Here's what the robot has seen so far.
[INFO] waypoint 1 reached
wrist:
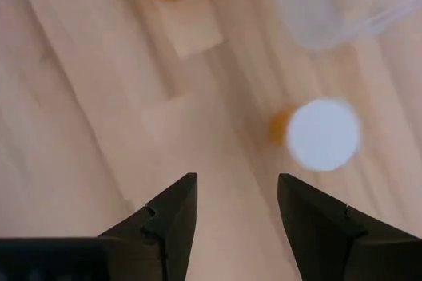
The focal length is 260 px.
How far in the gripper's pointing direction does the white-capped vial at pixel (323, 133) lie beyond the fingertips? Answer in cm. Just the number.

5.5

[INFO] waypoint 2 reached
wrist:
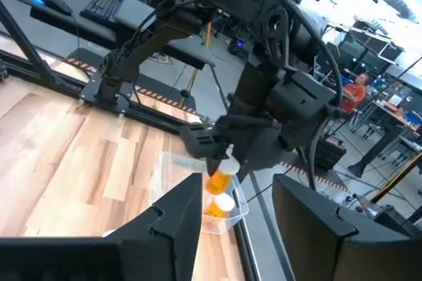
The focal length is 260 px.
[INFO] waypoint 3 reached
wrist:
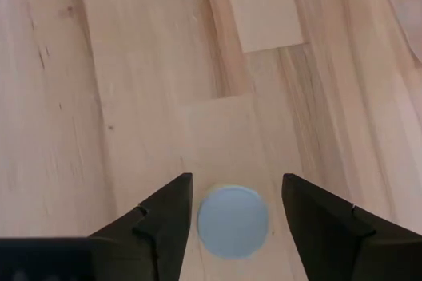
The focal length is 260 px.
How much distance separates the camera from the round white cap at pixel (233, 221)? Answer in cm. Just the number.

9.3

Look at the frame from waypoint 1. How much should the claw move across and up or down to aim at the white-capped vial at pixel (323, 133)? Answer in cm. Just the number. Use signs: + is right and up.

(+5.6, +0.3)

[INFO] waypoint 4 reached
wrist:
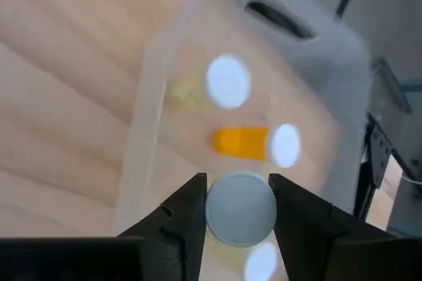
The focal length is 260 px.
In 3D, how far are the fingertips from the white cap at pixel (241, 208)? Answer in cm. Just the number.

1.8

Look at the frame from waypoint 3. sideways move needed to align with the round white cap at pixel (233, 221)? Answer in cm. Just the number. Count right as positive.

-0.4

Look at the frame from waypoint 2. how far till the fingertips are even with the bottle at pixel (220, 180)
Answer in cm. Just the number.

31.9

